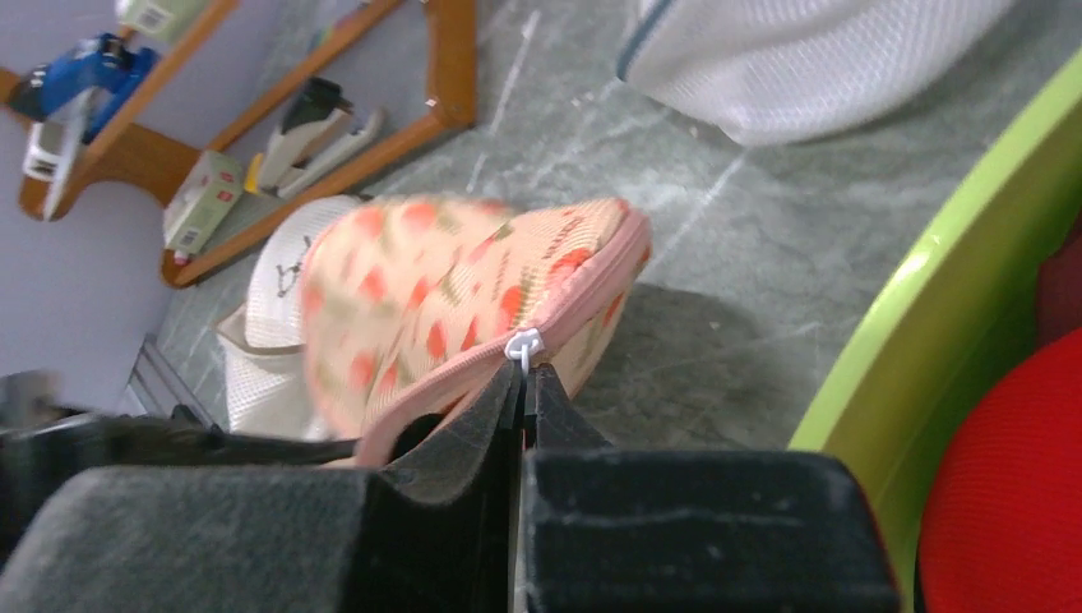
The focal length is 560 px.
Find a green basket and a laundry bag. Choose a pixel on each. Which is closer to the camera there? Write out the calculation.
Green basket: at (941, 339), depth ≈ 16.5 cm
Laundry bag: at (782, 69), depth ≈ 22.7 cm
Comparison: 16.5 < 22.7
Answer: green basket
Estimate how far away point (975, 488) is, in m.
0.15
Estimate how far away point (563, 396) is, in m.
0.11
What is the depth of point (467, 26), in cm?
43.4
